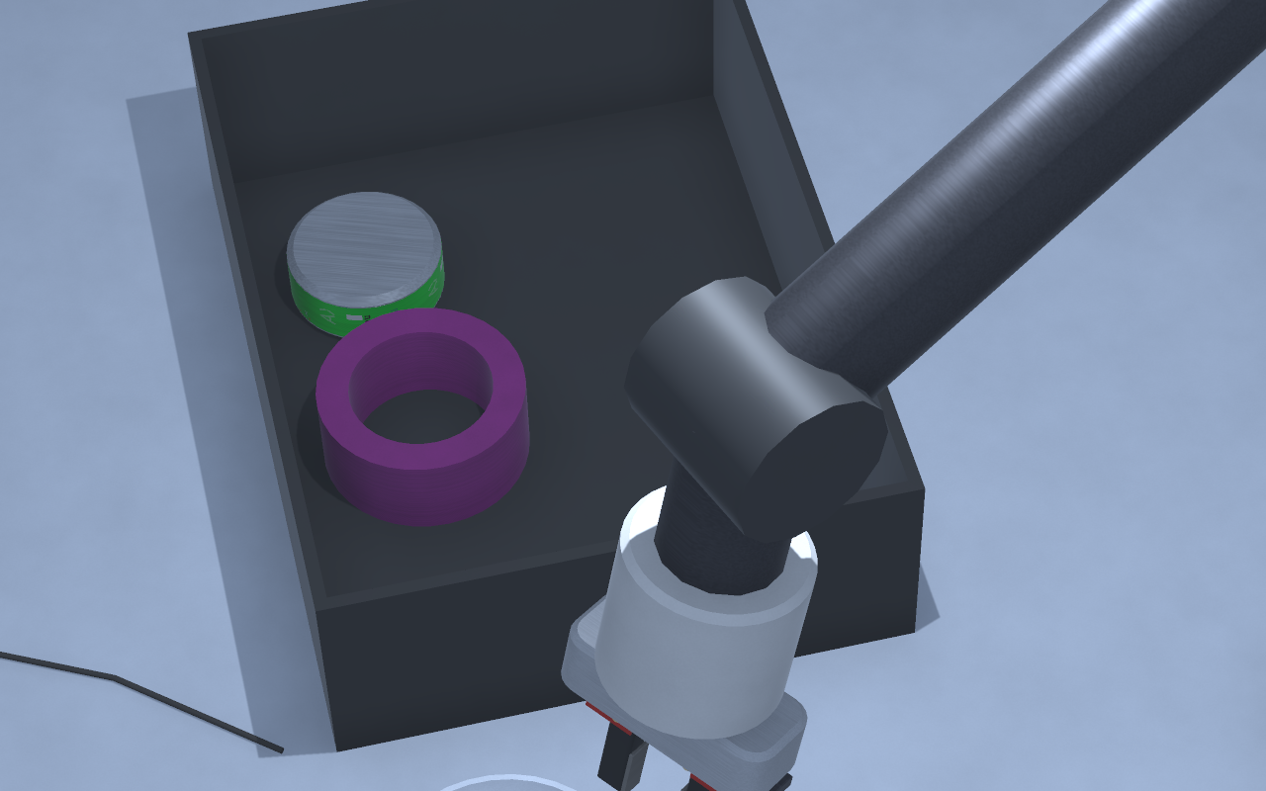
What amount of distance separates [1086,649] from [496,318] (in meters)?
0.379

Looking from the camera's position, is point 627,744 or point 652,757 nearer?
point 627,744

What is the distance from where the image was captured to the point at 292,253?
1.915 m

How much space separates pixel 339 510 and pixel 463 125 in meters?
0.273

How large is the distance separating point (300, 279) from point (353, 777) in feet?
0.996

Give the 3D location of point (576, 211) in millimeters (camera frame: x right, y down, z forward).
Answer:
(-32, -104, 1977)

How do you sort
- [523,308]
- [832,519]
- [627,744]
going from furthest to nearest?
[523,308] → [832,519] → [627,744]

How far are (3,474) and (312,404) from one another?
0.168 meters

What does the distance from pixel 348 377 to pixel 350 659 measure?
200 millimetres

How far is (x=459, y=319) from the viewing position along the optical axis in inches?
73.39

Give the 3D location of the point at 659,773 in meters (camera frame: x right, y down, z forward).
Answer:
(0.013, 0.188, 1.740)

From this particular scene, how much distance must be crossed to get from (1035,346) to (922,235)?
713 mm

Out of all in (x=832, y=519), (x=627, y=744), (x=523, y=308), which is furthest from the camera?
(x=523, y=308)

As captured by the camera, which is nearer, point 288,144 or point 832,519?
point 832,519

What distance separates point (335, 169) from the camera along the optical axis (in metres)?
2.001

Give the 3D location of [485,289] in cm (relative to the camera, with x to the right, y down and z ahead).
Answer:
(-8.2, -5.9, 194.1)

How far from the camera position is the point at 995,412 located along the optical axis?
1.882 m

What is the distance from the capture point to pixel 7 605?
1814 mm

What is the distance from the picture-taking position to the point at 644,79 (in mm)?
2009

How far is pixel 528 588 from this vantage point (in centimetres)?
168.5

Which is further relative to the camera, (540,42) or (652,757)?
(540,42)

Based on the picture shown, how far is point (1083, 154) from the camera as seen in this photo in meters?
1.209

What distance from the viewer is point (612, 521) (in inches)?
72.32
